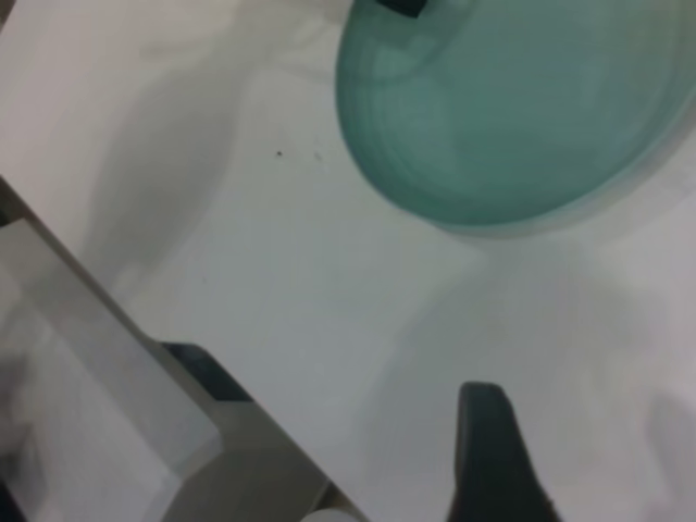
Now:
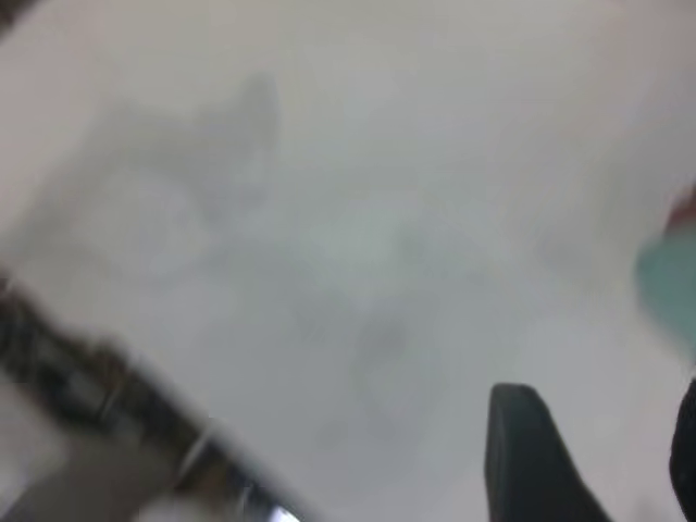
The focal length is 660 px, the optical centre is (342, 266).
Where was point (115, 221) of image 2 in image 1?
[185, 180]
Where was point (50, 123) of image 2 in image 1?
[98, 58]
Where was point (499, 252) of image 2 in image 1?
out of view
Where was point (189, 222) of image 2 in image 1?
[277, 169]
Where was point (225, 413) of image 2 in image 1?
[359, 463]
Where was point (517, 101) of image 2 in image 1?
out of view
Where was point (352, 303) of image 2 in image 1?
[546, 277]
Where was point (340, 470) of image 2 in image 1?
out of view
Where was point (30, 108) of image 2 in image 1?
[75, 43]
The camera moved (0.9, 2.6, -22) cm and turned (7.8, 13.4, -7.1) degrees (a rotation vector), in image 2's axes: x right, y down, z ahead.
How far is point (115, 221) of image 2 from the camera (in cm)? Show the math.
Same point in image 1: (185, 180)
Lens distortion: small
Without the rotation = (185, 180) rotated by (-7.8, -13.4, 7.1) degrees = (19, 237)
Shift in x = 19 − 115 = -96 px
Pixels from centre = 19 − 342 = -323 px
Depth = (focal length × move right − pixels from centre × move ahead) / shift = (660 × 0.9 − (-323) × (-22)) / (-96) = (594 − 7106) / (-96) = -6512 / (-96) = 67.8 cm
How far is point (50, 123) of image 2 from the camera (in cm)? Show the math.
Same point in image 1: (98, 58)
Lens distortion: small
Without the rotation = (98, 58) rotated by (-7.8, -13.4, 7.1) degrees = (-58, 95)
Shift in x = -58 − 50 = -108 px
Pixels from centre = -58 − 342 = -400 px
Depth = (focal length × move right − pixels from centre × move ahead) / shift = (660 × 0.9 − (-400) × (-22)) / (-108) = (594 − 8800) / (-108) = -8206 / (-108) = 76.0 cm
